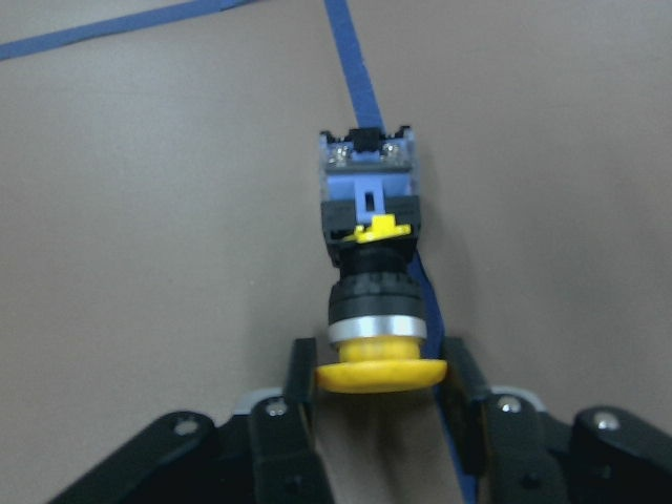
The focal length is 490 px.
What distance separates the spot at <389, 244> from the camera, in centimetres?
15.3 cm
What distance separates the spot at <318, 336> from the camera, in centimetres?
18.2 cm
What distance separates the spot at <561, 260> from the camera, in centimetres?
19.1 cm
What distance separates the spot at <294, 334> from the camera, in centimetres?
18.3 cm
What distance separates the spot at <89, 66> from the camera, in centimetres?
24.1 cm
